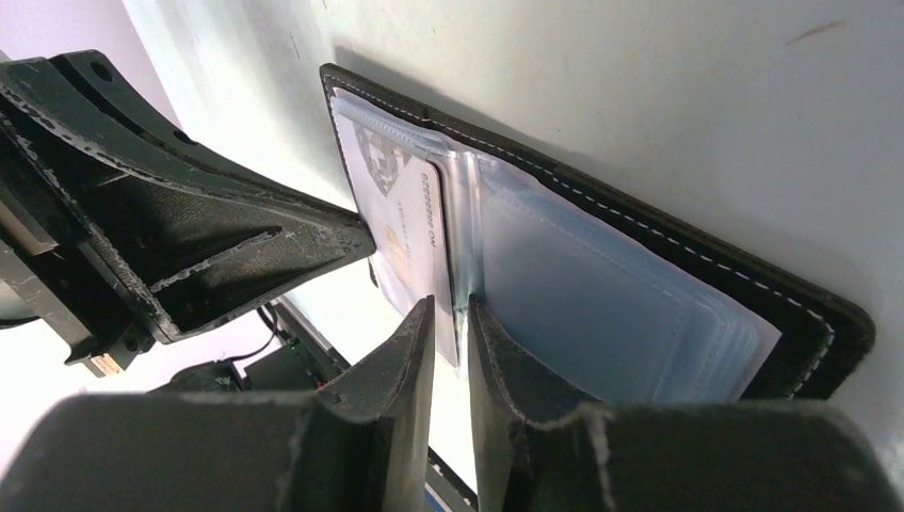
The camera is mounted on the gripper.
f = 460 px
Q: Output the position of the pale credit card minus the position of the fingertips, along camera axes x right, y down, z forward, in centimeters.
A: (-1.8, -4.1, -0.6)
